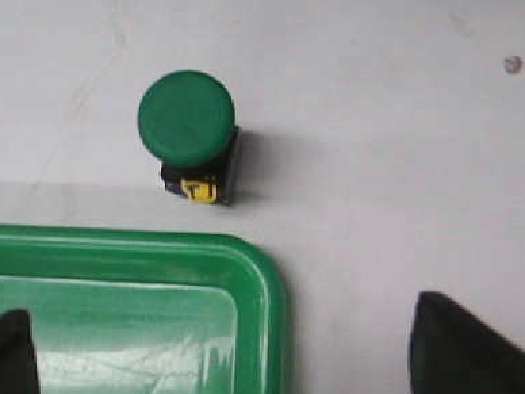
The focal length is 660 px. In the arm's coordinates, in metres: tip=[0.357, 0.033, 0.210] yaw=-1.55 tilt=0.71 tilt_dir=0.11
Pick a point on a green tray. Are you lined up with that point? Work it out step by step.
Green tray: pixel (158, 326)
Where the gripper would land if it went straight down: (266, 386)
Error right in the picture ≈ -0.049 m
Error up in the picture ≈ 0.028 m
Picture right, in the arm's axes = (cos(yaw), sin(yaw)) = (cos(-1.55), sin(-1.55)) = (0.021, -1.000)
Picture up, in the arm's axes = (-sin(yaw), cos(yaw)) = (1.000, 0.021)
Move = error right × picture right + error up × picture up = -0.049 × (0.021, -1.000) + 0.028 × (1.000, 0.021) = (0.027, 0.050) m
Target = tip + move = (0.357, 0.033) + (0.027, 0.050) = (0.384, 0.083) m
Distance to move = √(0.027² + 0.050²) = 0.057 m
Lined up (within 0.02 m)? 0.057 ≥ 0.02, so no
